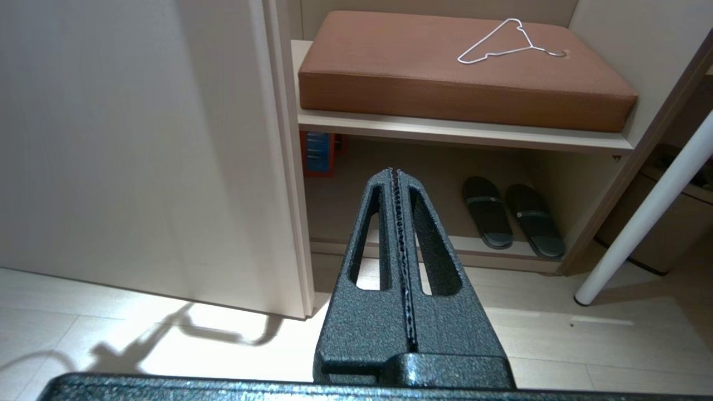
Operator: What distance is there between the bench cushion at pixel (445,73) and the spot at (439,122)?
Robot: 99 mm.
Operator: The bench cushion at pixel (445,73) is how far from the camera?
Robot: 733 mm.
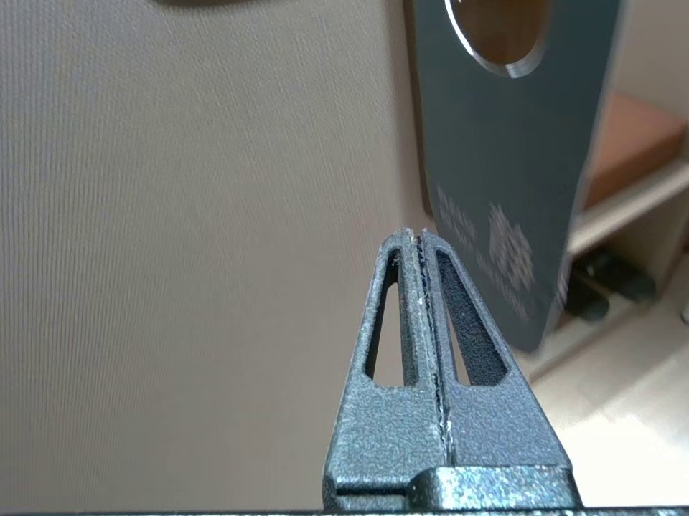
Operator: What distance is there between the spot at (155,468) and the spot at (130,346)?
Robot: 110 mm.
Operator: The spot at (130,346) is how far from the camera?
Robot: 232 mm.
